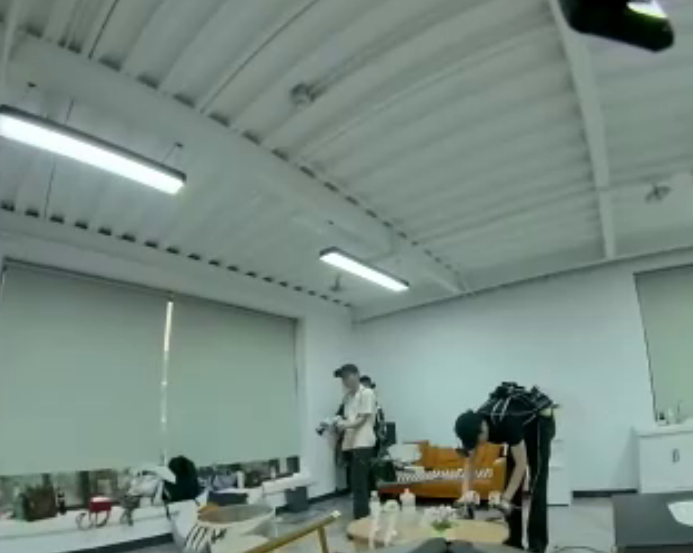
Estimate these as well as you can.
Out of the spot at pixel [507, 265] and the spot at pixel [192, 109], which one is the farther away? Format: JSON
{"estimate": "spot at pixel [507, 265]"}
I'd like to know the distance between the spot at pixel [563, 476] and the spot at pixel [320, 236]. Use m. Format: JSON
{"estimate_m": 3.48}
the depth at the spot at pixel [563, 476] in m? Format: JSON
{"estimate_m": 2.46}
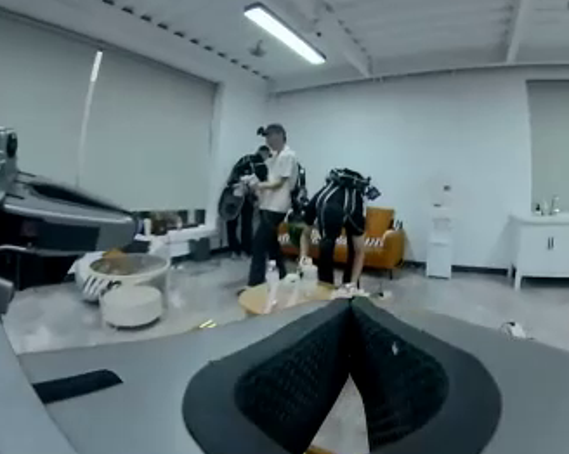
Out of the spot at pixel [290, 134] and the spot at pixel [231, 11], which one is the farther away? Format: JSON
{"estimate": "spot at pixel [290, 134]"}
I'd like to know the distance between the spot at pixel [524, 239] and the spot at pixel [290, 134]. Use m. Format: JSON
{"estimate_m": 3.61}
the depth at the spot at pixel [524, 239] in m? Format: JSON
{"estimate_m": 2.02}
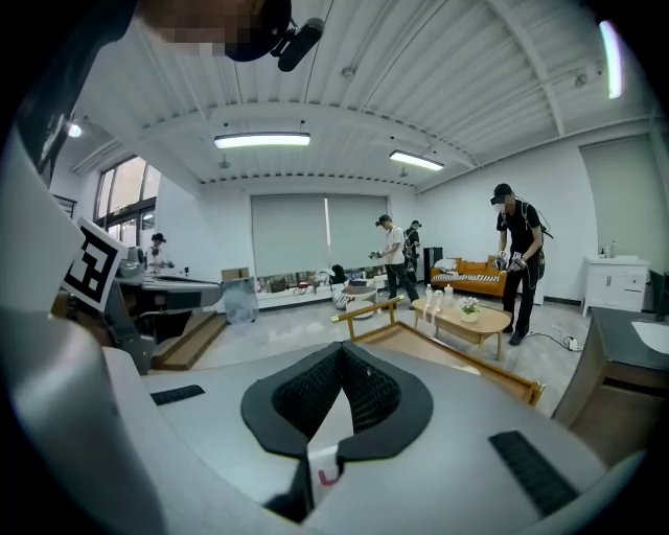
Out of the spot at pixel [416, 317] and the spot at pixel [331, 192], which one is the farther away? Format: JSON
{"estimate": "spot at pixel [331, 192]"}
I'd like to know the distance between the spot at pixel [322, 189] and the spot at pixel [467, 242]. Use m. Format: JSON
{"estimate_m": 3.53}
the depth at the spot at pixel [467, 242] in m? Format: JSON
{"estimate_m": 3.01}
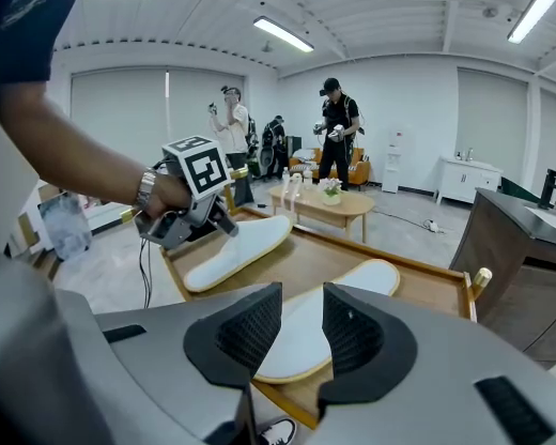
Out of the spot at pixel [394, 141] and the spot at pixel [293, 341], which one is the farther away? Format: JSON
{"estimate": "spot at pixel [394, 141]"}
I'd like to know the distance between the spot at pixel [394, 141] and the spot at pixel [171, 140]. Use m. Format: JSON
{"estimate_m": 4.06}
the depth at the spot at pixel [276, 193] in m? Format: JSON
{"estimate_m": 1.45}
